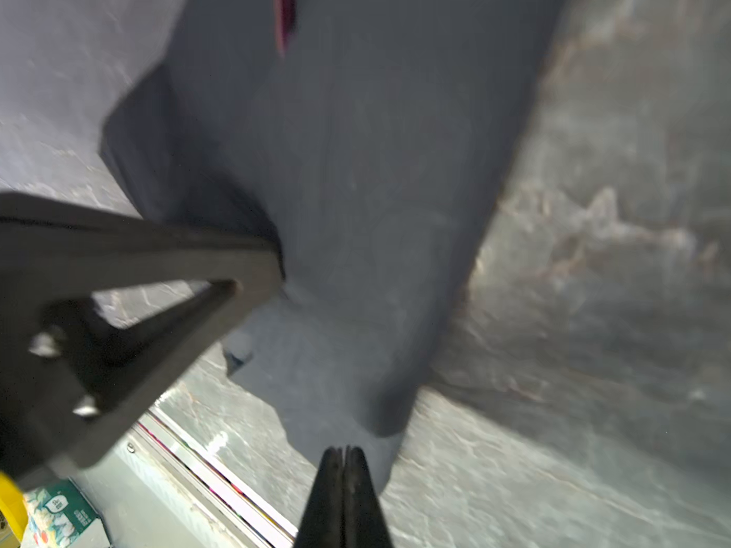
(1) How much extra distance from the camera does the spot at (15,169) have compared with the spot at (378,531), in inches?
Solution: 6.3 inches
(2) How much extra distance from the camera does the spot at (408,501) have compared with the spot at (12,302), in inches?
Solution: 2.6 inches
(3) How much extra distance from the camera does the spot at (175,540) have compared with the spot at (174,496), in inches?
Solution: 1.9 inches
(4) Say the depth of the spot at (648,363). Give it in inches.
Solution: 3.1 inches
